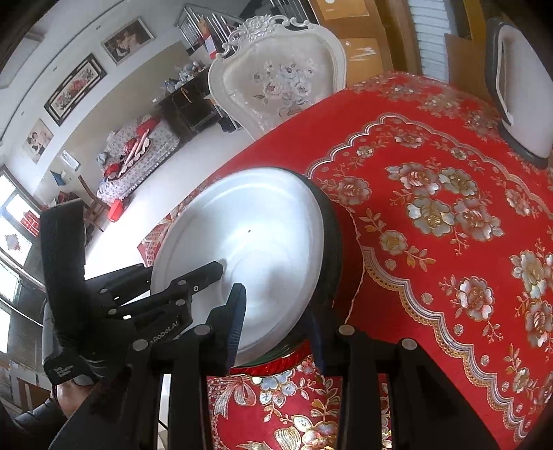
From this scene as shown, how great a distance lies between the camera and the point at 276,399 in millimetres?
157

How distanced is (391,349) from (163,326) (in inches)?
4.77

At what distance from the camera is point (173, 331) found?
11.1 centimetres

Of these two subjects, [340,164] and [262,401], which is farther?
[340,164]

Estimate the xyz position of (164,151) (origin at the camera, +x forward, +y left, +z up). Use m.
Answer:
(2.701, 1.639, 1.249)

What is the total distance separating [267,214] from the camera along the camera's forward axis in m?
0.184

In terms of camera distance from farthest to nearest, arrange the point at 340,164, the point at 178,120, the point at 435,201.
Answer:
the point at 178,120 > the point at 340,164 > the point at 435,201

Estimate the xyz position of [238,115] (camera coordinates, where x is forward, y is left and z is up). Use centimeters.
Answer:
(67.9, 12.8, 43.4)

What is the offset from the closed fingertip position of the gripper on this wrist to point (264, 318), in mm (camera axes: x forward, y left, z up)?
(27, 8, -28)

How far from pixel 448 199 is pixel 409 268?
10.8 cm

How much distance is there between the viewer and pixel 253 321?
0.160 meters

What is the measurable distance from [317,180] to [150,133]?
324.2 centimetres

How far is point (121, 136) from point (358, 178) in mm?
3905

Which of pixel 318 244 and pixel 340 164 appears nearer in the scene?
pixel 318 244

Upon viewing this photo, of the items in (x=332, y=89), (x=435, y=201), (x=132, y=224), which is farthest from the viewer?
(x=132, y=224)

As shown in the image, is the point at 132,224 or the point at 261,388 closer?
the point at 261,388

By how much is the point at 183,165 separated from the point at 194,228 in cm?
258.6

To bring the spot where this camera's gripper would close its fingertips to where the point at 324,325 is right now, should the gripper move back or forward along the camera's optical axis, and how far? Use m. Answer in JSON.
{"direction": "back", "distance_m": 0.044}

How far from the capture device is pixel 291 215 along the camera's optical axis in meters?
0.167

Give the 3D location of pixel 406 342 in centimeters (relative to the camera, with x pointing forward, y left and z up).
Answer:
(6.5, -5.3, -4.3)

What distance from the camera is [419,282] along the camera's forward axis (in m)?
0.165

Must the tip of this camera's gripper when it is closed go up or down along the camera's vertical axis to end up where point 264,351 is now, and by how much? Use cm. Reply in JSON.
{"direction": "down", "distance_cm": 2.7}

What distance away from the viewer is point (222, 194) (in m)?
0.189

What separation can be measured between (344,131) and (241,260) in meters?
0.287

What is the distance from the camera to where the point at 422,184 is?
0.215m

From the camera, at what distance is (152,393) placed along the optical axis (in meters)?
0.048

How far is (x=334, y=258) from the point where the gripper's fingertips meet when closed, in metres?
0.043
